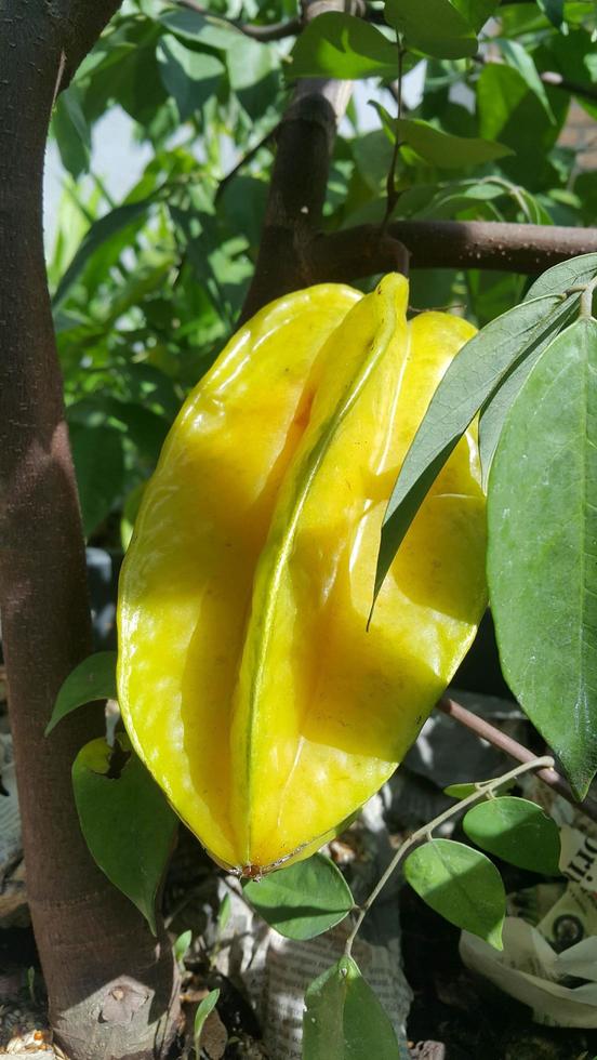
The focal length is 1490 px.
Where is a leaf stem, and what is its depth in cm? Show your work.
Location: (433, 824)
Opposite edges: (344, 948), (549, 755)
Apparent size = sqrt((549 - 344)^2 + (948 - 755)^2) = 282 px
True size: about 6.1 cm
Depth = focal length * true size / apparent size = 1490 * 6.1 / 282 = 32.2 cm
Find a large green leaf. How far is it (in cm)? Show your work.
Location: (462, 408)
Opposite edges: (375, 592), (546, 295)
Apparent size = sqrt((546 - 375)^2 + (592 - 295)^2) = 343 px
True size: about 5.8 cm
Depth = focal length * true size / apparent size = 1490 * 5.8 / 343 = 25.2 cm
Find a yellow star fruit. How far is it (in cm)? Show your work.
Location: (296, 573)
Opposite edges: (236, 868), (357, 292)
Apparent size = sqrt((357 - 236)^2 + (868 - 292)^2) = 589 px
True size: about 11.6 cm
Depth = focal length * true size / apparent size = 1490 * 11.6 / 589 = 29.3 cm
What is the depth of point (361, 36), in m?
0.345
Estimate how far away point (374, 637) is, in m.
0.289
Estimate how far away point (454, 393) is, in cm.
25.2
